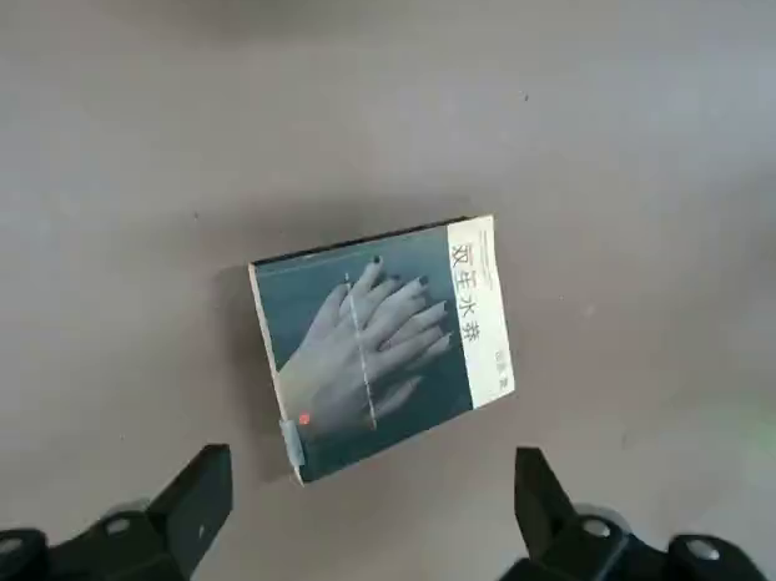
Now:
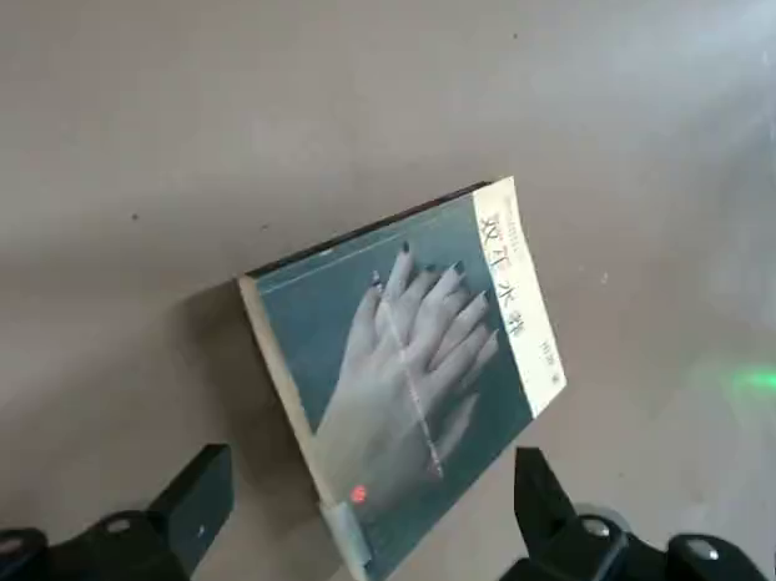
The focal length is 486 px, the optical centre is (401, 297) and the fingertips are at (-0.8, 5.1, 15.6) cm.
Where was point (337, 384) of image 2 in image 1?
[301, 344]
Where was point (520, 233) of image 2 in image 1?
[492, 262]
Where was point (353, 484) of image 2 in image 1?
[302, 411]
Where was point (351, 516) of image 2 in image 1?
[295, 432]
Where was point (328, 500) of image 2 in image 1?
[283, 417]
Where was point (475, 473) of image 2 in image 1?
[408, 433]
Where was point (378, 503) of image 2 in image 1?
[319, 429]
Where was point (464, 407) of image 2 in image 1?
[408, 383]
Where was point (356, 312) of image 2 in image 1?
[325, 299]
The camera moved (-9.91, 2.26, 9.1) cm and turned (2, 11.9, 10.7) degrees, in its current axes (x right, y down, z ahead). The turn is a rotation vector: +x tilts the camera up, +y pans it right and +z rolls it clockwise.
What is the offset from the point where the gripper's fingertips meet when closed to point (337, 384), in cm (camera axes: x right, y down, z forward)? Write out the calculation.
Same point in image 1: (301, 344)
Lens distortion: small
Without the rotation = (301, 344) rotated by (-2, -11.9, -10.7) degrees = (202, 394)
Parallax in x = 202 - 337 = -135 px
Pixels from centre = 202 - 401 = -199 px
Depth = (focal length · move right - pixels from centre · move ahead) / parallax = (486 · (-9.91) - (-199) · 9.1) / (-135) = (-4816.26 - (-1810.9)) / (-135) = -3005.36 / (-135) = 22.3 cm
Right of the camera = (x - centre x) · depth / focal length = (337 - 401) · 22.3 / 486 = -2.9 cm
Down from the camera = (y - centre y) · depth / focal length = (384 - 297) · 22.3 / 486 = 4.0 cm
Offset = (right, down, depth) - fingertips = (-2.9, 4.0, 22.3) - (-0.8, 5.1, 15.6) = (-2.1, -1.1, 6.7) cm
Between the fingers? no
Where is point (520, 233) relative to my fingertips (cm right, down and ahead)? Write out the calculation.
Same point in image 1: (492, 262)
Lens distortion: small
Without the rotation = (492, 262) rotated by (-2, -11.9, -10.7) degrees = (384, 273)
Parallax in x = 384 - 520 = -136 px
Pixels from centre = 384 - 401 = -17 px
Depth = (focal length · move right - pixels from centre · move ahead) / parallax = (486 · (-9.91) - (-17) · 9.1) / (-136) = (-4816.26 - (-154.7)) / (-136) = -4661.56 / (-136) = 34.3 cm
Right of the camera = (x - centre x) · depth / focal length = (520 - 401) · 34.3 / 486 = 8.4 cm
Down from the camera = (y - centre y) · depth / focal length = (233 - 297) · 34.3 / 486 = -4.5 cm
Offset = (right, down, depth) - fingertips = (8.4, -4.5, 34.3) - (-0.8, 5.1, 15.6) = (9.2, -9.6, 18.7) cm
Between the fingers? no
